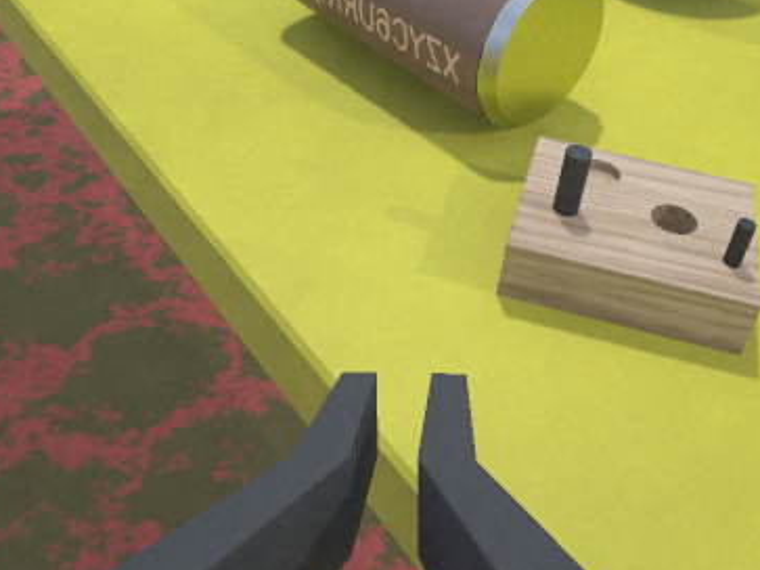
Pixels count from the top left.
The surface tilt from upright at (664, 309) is 0°.
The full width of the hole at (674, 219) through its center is 14 millimetres.
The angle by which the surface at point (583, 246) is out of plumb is 90°.
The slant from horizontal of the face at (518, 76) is 90°.
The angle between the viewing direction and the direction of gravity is 47°.
